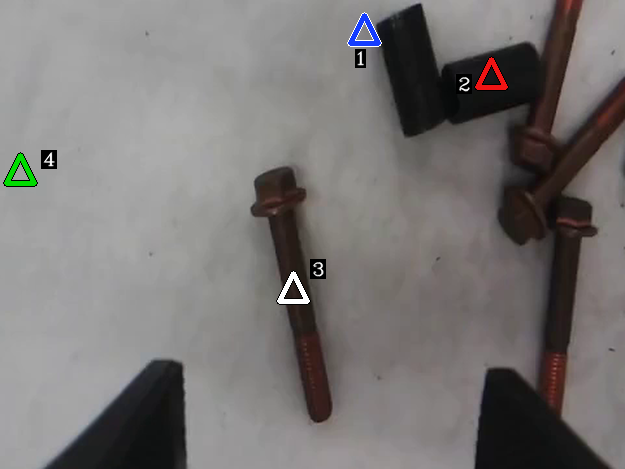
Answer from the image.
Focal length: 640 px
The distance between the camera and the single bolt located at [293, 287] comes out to 19.8 cm.
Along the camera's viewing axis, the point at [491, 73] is 19.3 cm out.
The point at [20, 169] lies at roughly 20.3 cm from the camera.
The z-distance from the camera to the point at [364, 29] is 20.8 cm.
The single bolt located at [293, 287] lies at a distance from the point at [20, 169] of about 9.2 cm.
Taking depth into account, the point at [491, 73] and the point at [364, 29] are 4.4 cm apart.
